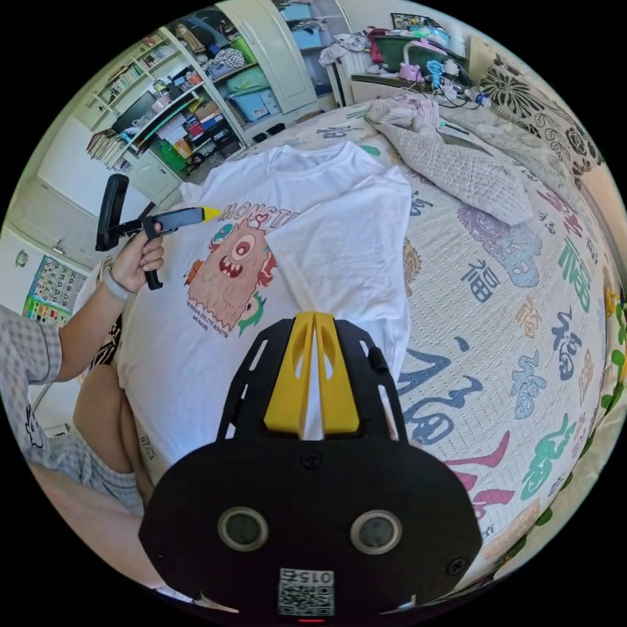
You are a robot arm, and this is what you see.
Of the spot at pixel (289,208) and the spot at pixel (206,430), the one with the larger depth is the spot at pixel (289,208).
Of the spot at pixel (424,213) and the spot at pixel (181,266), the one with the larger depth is the spot at pixel (181,266).
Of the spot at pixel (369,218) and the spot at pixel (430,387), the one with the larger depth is the spot at pixel (369,218).
